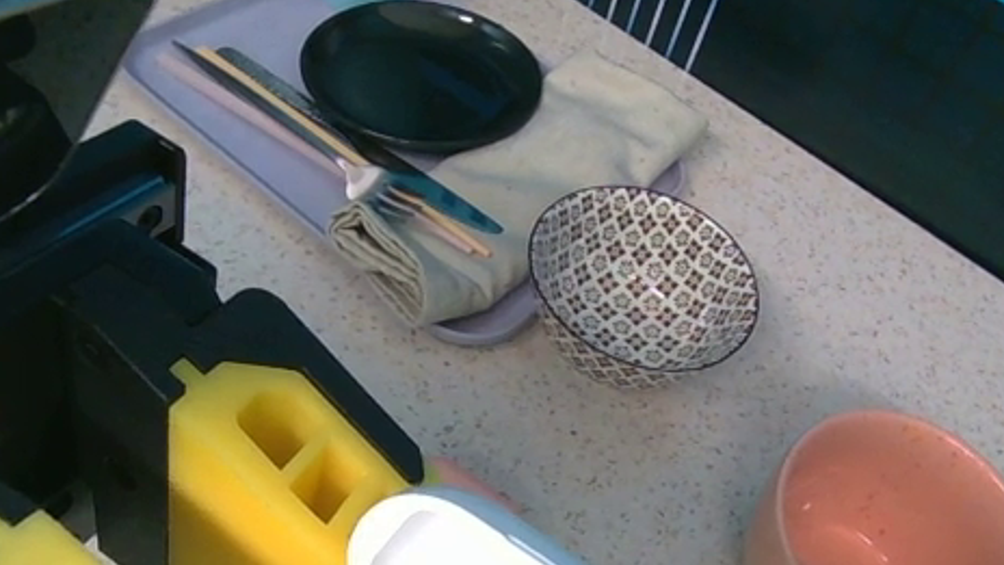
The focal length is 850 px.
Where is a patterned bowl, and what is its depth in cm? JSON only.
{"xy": [643, 278], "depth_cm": 46.8}
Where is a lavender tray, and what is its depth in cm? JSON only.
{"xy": [254, 156], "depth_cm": 48.7}
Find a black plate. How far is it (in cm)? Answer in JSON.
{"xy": [425, 72], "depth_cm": 53.2}
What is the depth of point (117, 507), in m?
0.139
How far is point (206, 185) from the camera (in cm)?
47.5
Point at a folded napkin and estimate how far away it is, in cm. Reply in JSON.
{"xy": [596, 115], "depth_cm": 52.9}
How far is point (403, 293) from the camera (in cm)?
43.2
